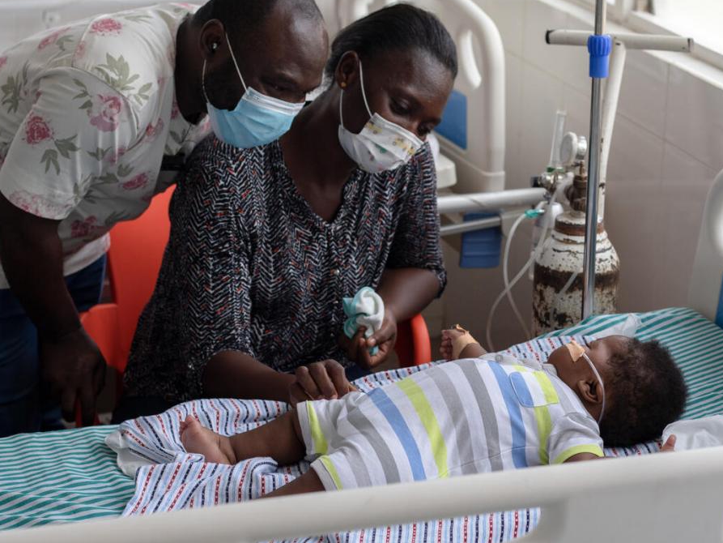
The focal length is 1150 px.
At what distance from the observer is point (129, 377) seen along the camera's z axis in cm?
237

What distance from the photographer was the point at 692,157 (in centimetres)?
283

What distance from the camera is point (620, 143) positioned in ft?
10.3

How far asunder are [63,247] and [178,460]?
0.62 metres

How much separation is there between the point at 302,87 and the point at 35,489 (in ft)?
2.65

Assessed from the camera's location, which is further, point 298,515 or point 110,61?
point 110,61

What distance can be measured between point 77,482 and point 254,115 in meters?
0.69

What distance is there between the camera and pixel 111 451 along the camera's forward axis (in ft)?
6.52

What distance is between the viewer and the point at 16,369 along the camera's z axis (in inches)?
93.6

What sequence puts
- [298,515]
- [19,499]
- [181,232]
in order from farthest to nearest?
1. [181,232]
2. [19,499]
3. [298,515]

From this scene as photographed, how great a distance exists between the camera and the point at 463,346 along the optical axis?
2.28 meters

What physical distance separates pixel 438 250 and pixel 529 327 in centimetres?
129

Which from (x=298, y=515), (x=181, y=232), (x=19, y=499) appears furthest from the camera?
(x=181, y=232)

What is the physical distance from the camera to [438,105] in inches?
85.9

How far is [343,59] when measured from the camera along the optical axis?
7.17 ft

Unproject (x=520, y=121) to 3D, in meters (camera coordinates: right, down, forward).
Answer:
(0.52, -0.49, 3.76)

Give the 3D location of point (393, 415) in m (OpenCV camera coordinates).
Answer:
(0.05, 0.23, 1.84)

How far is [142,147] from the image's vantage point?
2.07 metres

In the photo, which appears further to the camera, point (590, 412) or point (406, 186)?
point (406, 186)

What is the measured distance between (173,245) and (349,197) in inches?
14.0

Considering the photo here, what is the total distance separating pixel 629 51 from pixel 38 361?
5.63ft

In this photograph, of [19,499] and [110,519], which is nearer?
[110,519]

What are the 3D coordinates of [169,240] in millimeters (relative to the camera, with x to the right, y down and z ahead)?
(-382, -62, 2303)
